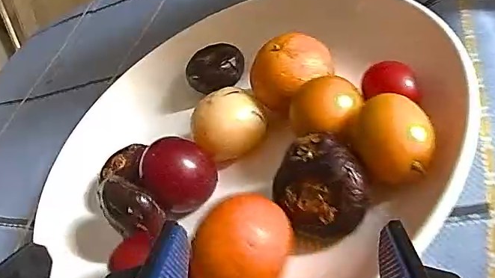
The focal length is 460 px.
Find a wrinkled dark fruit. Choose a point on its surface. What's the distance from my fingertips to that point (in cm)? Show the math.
Where the fingertips would meet: pixel (287, 242), depth ≈ 12.9 cm
Wrinkled dark fruit: pixel (320, 184), depth ≈ 18.7 cm
Ahead = object depth - fingertip depth = 18.7 - 12.9 = 5.8 cm
Right of the fingertips ≈ 1.4 cm
Down from the fingertips ≈ -0.8 cm
Straight-line distance = √(ahead² + right² + down²) = √(5.8² + 1.4² + (-0.8)²) = 6.0 cm
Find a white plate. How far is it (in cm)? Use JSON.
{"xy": [365, 25], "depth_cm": 27.6}
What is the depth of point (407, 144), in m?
0.184
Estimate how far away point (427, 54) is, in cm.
23.1
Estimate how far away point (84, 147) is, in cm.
29.8
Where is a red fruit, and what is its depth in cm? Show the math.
Pixel: (386, 76)
Opposite edges: (363, 78), (416, 82)
Size in pixels = √((416 - 363)² + (82 - 78)²) = 53 px
True size ≈ 2.7 cm
Distance = focal length · true size / size in pixels = 460 · 2.7 / 53 = 23.4 cm
